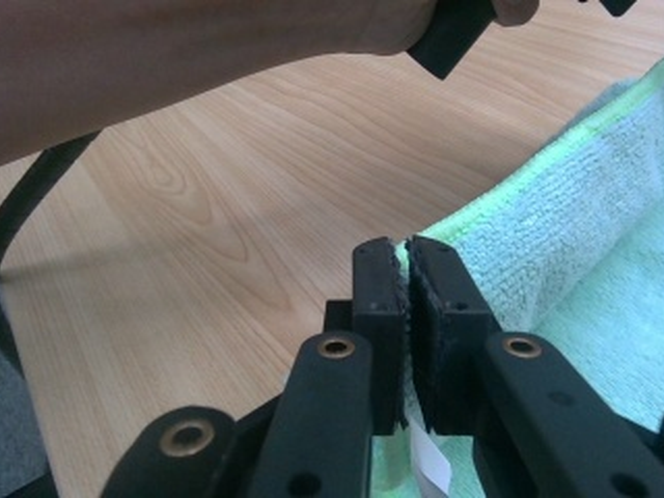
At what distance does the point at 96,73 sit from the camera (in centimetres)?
13.6

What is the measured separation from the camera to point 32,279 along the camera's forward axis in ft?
0.766

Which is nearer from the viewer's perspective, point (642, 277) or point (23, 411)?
point (642, 277)

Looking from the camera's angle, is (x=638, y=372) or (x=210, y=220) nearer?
(x=638, y=372)

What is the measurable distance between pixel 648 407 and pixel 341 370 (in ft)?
0.418

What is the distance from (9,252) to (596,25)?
1.494 feet

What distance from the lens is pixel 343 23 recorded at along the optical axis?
0.499 feet

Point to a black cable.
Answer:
(1, 231)

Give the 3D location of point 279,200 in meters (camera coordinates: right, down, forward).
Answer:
(-0.028, -0.027, 0.251)

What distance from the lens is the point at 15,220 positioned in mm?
221

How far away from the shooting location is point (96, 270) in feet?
0.757

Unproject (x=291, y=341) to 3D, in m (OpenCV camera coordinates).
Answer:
(-0.016, 0.037, 0.184)

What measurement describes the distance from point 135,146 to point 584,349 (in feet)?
0.974

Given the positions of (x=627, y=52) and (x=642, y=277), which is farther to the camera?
(x=627, y=52)

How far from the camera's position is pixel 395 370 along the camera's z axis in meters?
0.077

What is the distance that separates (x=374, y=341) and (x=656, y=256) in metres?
0.171

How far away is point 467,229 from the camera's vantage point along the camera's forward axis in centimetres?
11.6

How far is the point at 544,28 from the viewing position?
0.374 meters
